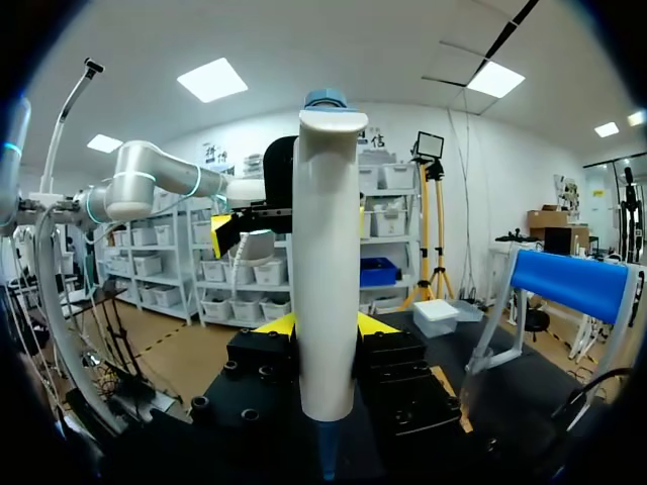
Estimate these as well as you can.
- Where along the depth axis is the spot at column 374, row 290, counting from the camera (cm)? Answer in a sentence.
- The spot at column 374, row 290 sits 222.9 cm from the camera.
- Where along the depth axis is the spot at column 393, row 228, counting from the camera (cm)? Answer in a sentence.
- The spot at column 393, row 228 sits 182.1 cm from the camera.
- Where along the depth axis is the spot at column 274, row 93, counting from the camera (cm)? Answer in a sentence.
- The spot at column 274, row 93 sits 202.1 cm from the camera.
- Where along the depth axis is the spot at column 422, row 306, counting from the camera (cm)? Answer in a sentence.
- The spot at column 422, row 306 sits 58.1 cm from the camera.
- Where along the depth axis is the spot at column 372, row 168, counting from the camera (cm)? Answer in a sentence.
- The spot at column 372, row 168 sits 184.2 cm from the camera.
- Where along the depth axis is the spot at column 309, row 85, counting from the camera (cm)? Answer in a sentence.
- The spot at column 309, row 85 sits 192.9 cm from the camera.
